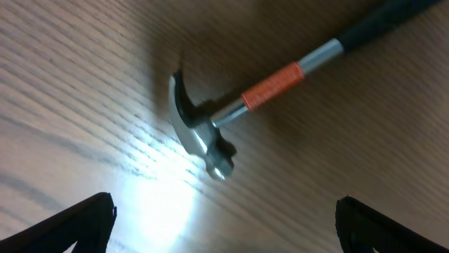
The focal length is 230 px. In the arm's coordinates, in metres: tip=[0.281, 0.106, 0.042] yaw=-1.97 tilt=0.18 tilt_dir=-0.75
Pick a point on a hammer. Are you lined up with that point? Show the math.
Hammer: pixel (197, 124)
Spot straight below the gripper: (220, 163)
Error right in the image ≈ -0.012 m
Error up in the image ≈ 0.024 m
Image right, in the arm's axes = (cos(yaw), sin(yaw)) = (cos(-1.97), sin(-1.97)) = (-0.389, -0.921)
Image up, in the arm's axes = (-sin(yaw), cos(yaw)) = (0.921, -0.389)
Move = error right * image right + error up * image up = -0.012 * (-0.389, -0.921) + 0.024 * (0.921, -0.389) = (0.027, 0.002) m
Goal = tip + move = (0.281, 0.106) + (0.027, 0.002) = (0.308, 0.108) m
Distance to move = sqrt(0.027^2 + 0.002^2) = 0.027 m
Lined up (within 0.02 m)? 0.027 >= 0.02, so no
